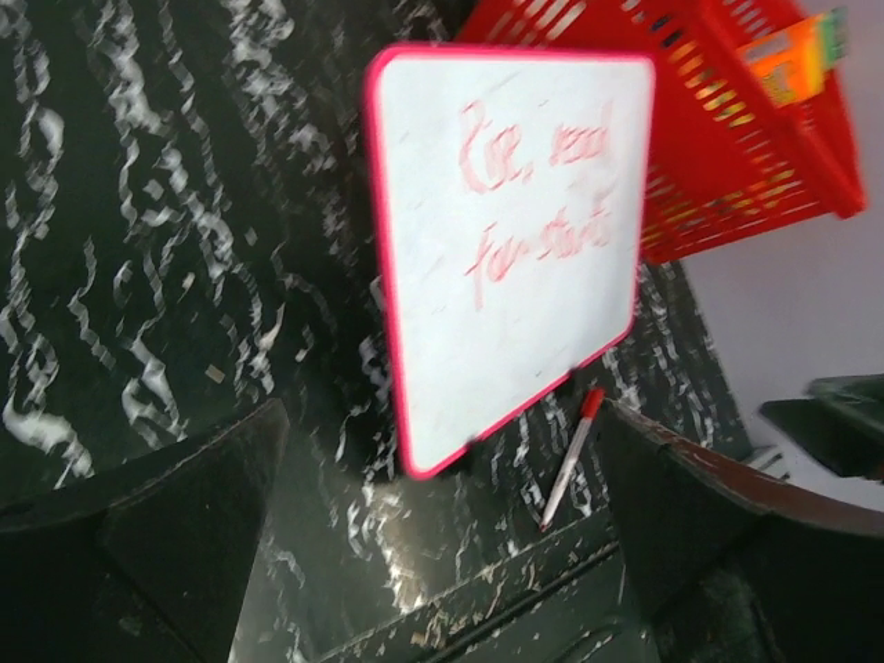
<question>Is the gripper going to be short of the marker even after moving 3 in in the direction it points?
A. No
B. Yes</question>
<answer>B. Yes</answer>
<question>gap between jaw tips and the whiteboard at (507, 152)?
A. 29.9 in
B. 10.4 in
C. 6.1 in
D. 17.6 in</question>
<answer>B. 10.4 in</answer>
<question>So is the marker left of the fingers, or right of them?
A. left
B. right</question>
<answer>B. right</answer>
